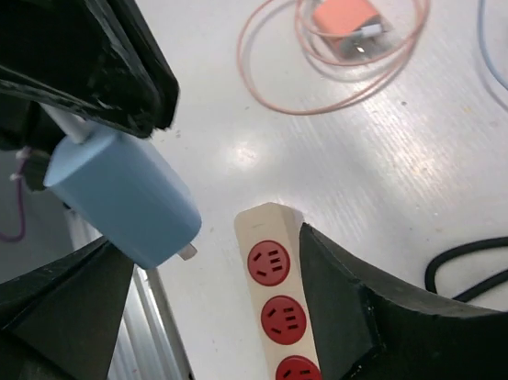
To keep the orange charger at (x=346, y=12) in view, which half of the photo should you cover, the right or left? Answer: left
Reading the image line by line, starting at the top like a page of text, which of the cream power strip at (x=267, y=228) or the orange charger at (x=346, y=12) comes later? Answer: the cream power strip
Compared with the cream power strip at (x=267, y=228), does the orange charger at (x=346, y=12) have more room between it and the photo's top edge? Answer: no
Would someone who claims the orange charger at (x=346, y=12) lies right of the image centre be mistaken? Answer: no
